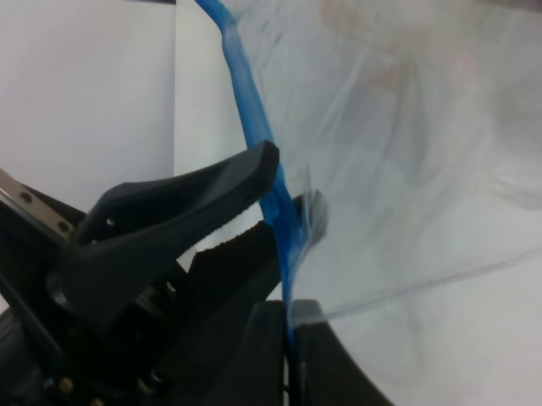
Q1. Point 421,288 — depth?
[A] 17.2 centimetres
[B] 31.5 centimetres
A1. B

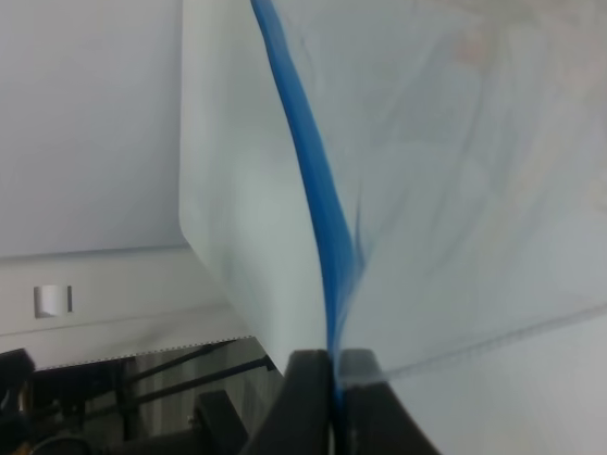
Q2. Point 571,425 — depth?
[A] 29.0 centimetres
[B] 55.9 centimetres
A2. A

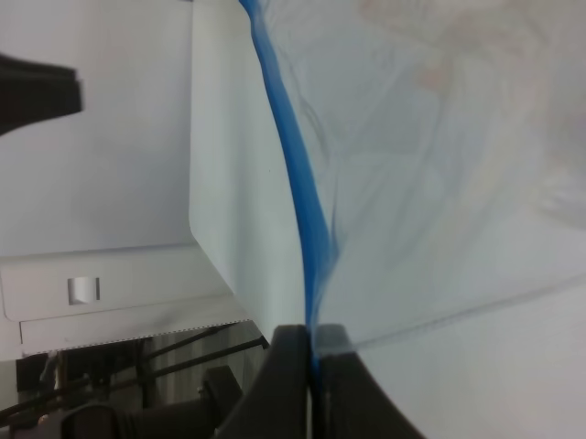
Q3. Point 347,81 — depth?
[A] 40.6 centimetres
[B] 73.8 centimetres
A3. A

